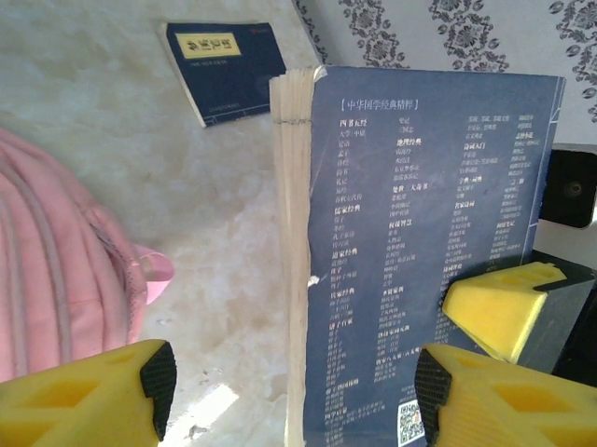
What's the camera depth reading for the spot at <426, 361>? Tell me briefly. Approximately 8.3 cm.
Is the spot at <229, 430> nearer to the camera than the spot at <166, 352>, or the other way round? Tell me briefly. The spot at <166, 352> is the nearer one.
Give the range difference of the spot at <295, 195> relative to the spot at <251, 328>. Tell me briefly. Around -30.8 cm, I think.
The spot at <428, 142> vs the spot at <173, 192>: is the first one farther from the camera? no
